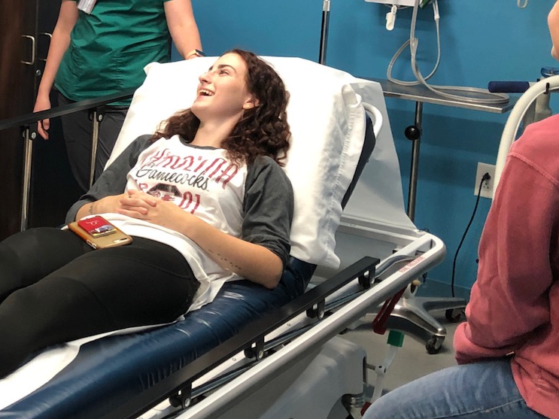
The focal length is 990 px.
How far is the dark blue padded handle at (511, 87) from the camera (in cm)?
275.4
